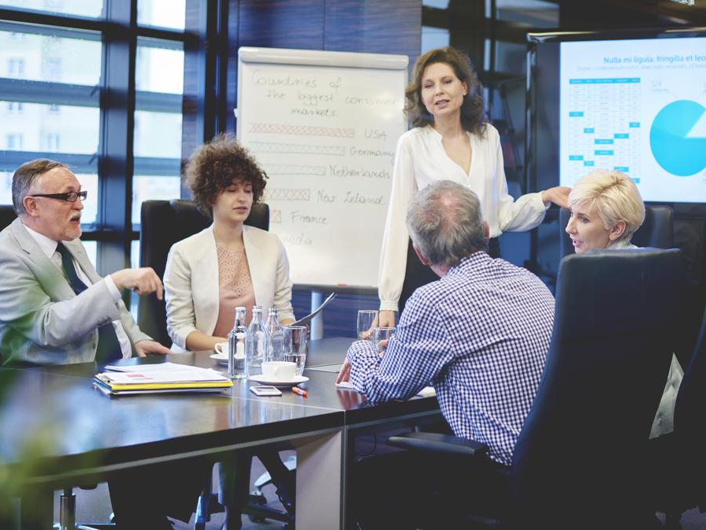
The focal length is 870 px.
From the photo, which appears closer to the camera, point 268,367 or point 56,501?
point 268,367

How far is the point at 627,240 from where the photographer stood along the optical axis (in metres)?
2.57

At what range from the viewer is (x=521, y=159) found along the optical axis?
433cm

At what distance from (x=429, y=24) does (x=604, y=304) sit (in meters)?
3.28

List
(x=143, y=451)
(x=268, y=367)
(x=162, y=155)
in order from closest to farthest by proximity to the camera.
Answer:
(x=143, y=451)
(x=268, y=367)
(x=162, y=155)

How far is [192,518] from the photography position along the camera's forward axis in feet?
10.9

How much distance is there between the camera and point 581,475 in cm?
162

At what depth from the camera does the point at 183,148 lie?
537 cm

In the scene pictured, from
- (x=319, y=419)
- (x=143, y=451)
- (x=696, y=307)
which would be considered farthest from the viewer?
(x=696, y=307)

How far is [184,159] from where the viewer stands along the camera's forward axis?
5326 millimetres

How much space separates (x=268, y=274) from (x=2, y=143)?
2373 millimetres

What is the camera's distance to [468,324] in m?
1.78

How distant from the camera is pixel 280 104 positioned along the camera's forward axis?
4.31 metres

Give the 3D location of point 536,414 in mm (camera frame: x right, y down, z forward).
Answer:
(332, 269, 1567)

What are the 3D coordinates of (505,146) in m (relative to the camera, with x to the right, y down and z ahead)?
(0.77, -0.60, 4.37)

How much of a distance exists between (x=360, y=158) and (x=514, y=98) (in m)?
0.83

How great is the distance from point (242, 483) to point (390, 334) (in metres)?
0.72

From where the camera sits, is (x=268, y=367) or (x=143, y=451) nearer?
(x=143, y=451)

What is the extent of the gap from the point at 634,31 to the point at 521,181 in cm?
87

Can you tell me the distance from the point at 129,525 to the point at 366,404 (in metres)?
0.71

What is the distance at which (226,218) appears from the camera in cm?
308

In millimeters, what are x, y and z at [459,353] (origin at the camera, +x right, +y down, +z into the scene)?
(221, 183, 1799)
